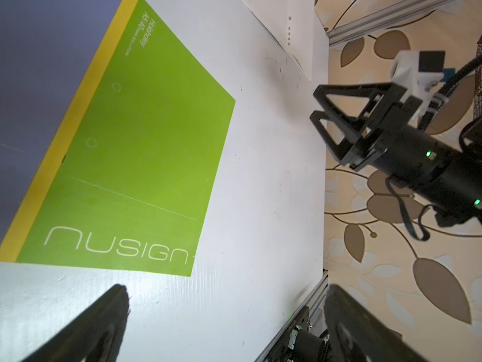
The gripper's remaining advance to be level with the green cover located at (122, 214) is 7.8 centimeters.
From the hand's current position, the green cover is to the left.
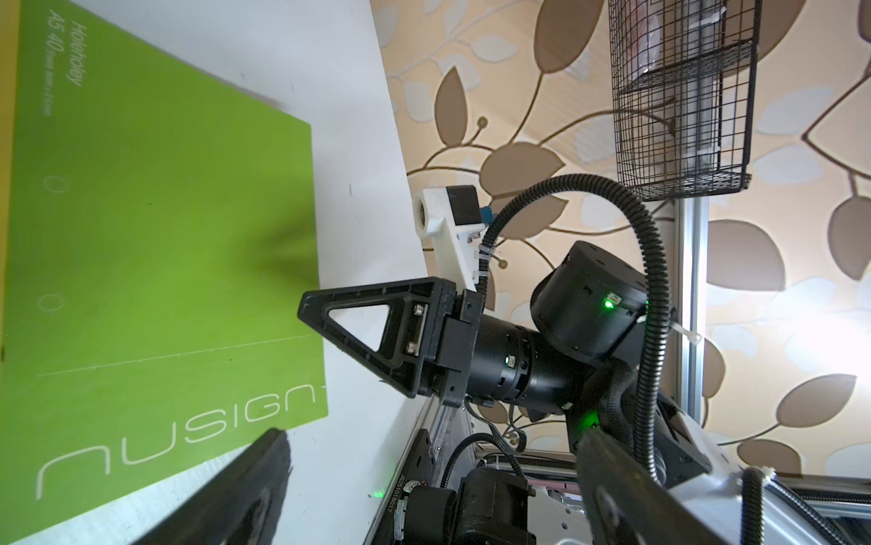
The gripper's remaining advance to be level with the green cover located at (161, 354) is 6.4 centimeters.
From the hand's current position, the green cover is to the left.
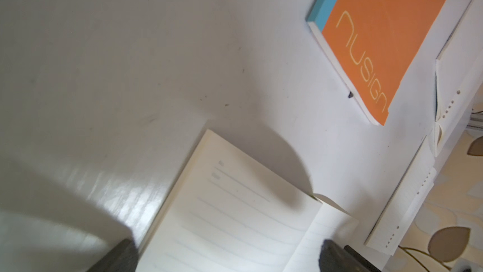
The gripper's remaining advance to be level with the lined page located at (237, 221) is 2.9 centimeters.
From the hand's current position, the orange notebook is to the right.
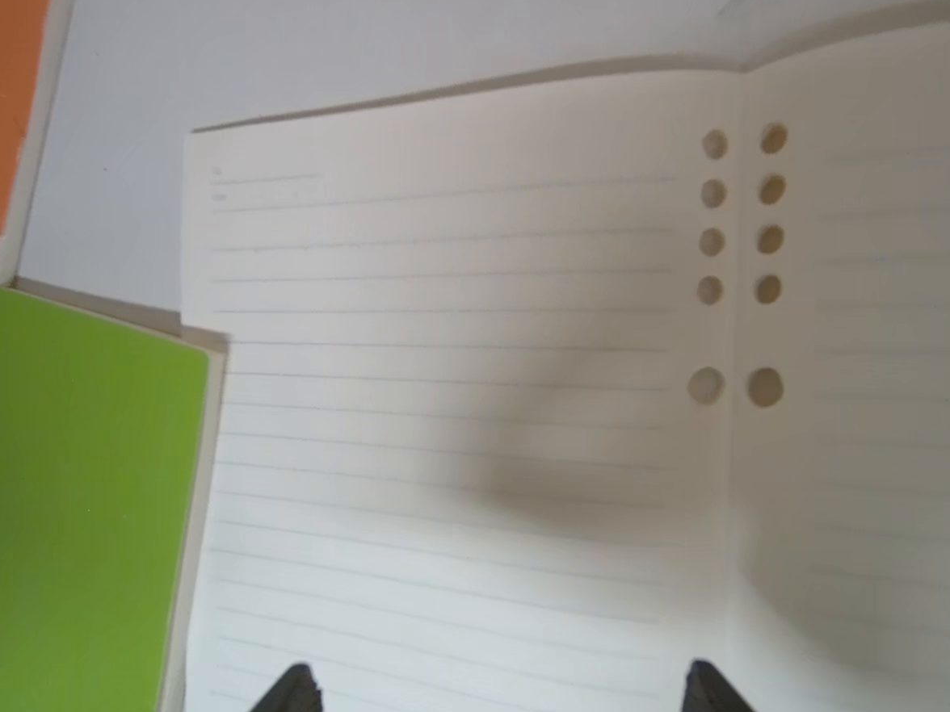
The gripper's remaining advance to be level with the notebook located at (771, 369) is 4.9 centimeters.
From the hand's current position, the lined page located at (443, 265) is to the left.
